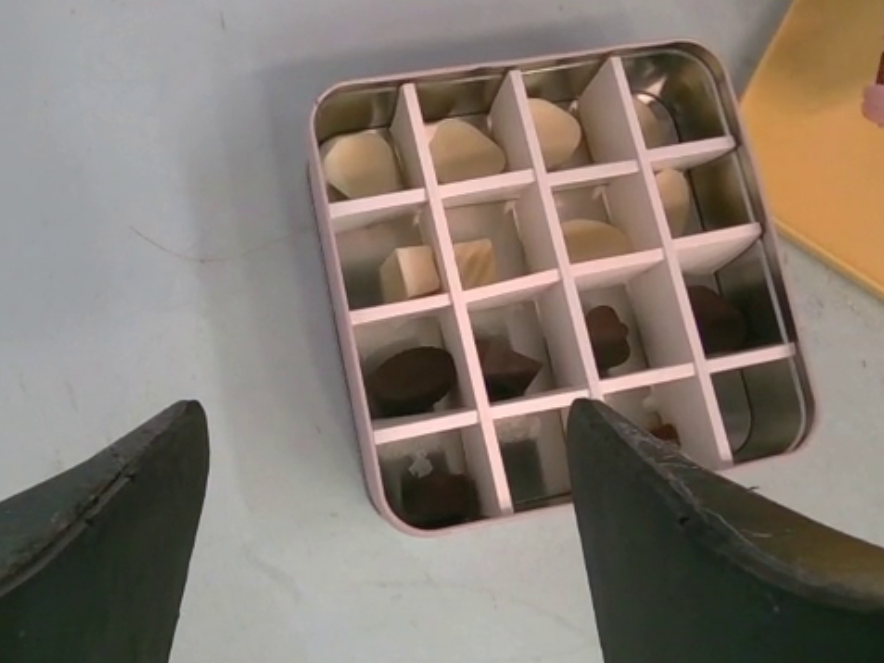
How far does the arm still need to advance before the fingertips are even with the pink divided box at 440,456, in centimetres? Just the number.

8.8

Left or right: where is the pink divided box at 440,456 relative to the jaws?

right

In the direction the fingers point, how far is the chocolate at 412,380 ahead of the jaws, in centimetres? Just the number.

10.9

